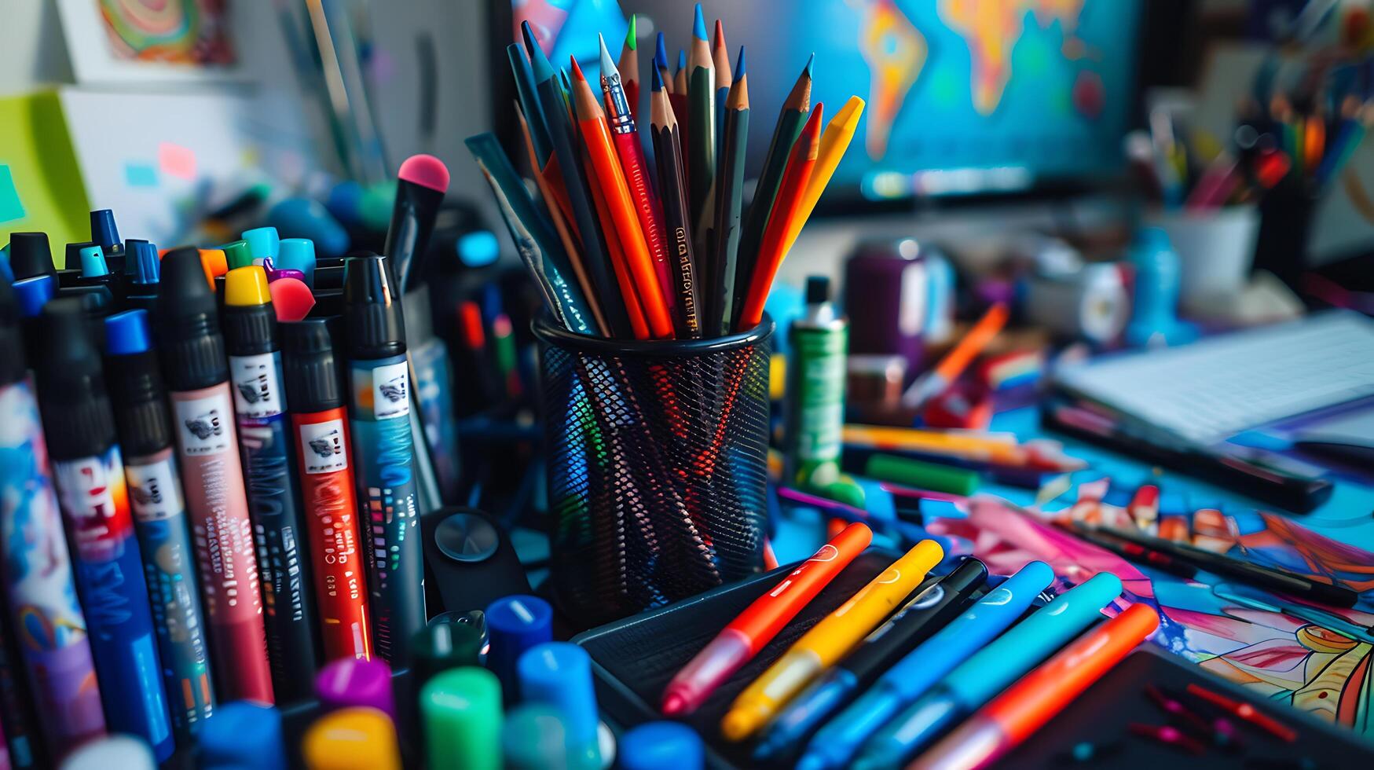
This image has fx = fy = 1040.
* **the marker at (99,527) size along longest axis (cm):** 12.9
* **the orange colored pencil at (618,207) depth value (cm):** 34.2
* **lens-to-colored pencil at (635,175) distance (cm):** 34.8
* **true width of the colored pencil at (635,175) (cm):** 0.7
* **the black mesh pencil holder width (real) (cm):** 7.8
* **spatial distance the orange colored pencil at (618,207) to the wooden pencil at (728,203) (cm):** 3.7
